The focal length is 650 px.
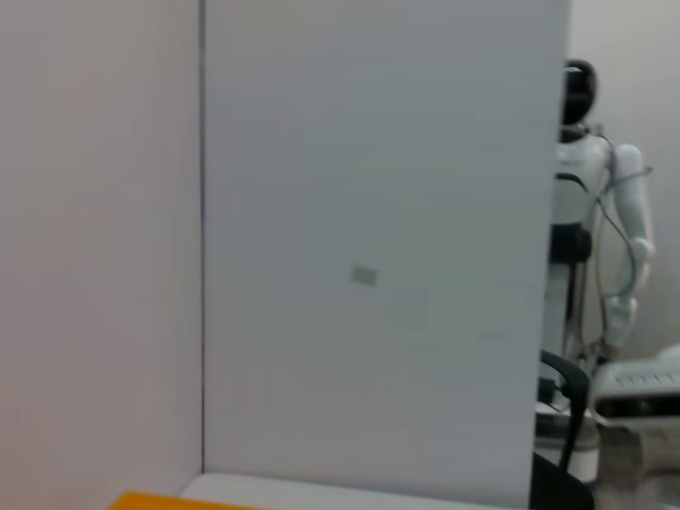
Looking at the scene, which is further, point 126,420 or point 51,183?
point 126,420

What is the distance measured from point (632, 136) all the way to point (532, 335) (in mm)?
2028

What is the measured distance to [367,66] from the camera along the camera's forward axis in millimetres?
707

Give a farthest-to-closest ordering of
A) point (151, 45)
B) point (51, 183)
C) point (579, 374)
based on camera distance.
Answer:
point (579, 374), point (151, 45), point (51, 183)

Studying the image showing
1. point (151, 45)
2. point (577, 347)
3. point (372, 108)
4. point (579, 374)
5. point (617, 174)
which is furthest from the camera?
point (577, 347)

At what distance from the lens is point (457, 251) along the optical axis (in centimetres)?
72.3

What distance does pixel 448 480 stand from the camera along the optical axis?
0.766m

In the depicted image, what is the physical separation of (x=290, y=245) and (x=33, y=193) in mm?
313

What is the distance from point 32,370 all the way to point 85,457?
0.116 metres

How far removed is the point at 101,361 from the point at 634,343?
8.204 feet

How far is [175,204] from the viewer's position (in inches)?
27.66

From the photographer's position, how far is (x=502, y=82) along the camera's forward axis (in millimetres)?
690

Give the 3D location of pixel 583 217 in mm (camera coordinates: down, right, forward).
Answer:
(-136, 845, 2198)

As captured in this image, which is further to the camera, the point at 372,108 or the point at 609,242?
the point at 609,242

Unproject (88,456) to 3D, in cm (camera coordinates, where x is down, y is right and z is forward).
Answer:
(17.9, -22.0, 58.8)

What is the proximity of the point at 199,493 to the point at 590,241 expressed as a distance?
182.0 centimetres

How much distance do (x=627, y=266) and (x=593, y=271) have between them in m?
0.231

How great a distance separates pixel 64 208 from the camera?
20.89 inches

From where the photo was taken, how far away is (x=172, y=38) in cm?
67.3

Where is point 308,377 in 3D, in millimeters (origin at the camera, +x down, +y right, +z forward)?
(144, -29, 773)

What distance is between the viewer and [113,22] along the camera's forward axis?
0.575 m

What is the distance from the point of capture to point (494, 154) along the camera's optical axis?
702 mm

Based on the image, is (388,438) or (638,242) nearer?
(388,438)
